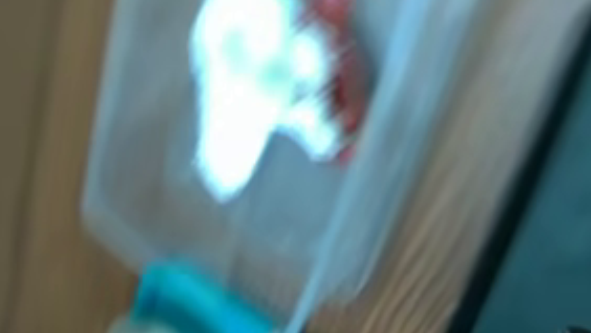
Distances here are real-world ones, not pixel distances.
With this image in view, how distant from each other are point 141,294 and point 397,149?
0.942 ft

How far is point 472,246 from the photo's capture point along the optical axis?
45.1cm

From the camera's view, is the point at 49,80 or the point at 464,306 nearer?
the point at 464,306

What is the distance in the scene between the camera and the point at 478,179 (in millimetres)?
437

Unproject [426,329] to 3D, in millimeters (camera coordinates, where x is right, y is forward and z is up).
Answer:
(87, 483, -110)

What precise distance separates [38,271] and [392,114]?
1.527 feet

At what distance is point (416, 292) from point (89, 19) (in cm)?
36.1

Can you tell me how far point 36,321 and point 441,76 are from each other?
0.542 meters

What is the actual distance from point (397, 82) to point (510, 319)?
16.1 cm

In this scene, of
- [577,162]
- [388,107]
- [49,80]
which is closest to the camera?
[577,162]

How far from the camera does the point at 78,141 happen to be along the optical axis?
63.6cm

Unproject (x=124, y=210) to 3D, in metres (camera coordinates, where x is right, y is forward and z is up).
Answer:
(-0.134, 0.522, -0.034)

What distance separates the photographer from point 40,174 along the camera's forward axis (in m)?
0.682

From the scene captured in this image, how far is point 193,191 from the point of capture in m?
0.564

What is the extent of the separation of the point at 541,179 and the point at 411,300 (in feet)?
0.418

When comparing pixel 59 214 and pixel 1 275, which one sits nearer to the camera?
pixel 59 214

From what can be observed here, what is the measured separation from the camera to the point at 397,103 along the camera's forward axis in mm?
439

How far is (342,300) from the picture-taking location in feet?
1.686

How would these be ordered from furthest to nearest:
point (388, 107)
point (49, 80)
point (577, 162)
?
point (49, 80) > point (388, 107) > point (577, 162)

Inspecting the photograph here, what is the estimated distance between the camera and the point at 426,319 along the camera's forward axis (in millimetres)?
482

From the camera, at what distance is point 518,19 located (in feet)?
1.315

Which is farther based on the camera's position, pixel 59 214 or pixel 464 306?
pixel 59 214

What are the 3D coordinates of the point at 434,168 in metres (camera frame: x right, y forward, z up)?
(0.088, 0.450, -0.001)
